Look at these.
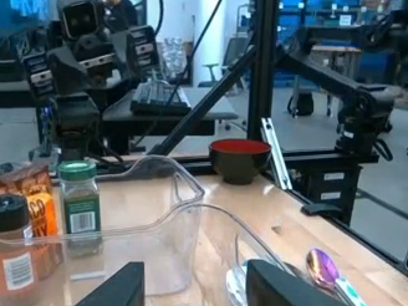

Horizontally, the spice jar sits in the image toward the left.
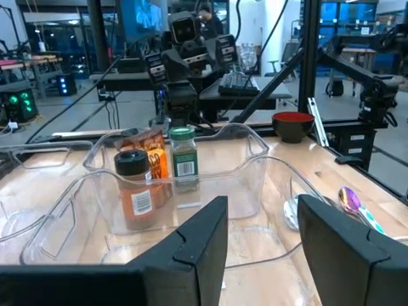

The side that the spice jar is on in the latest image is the left.
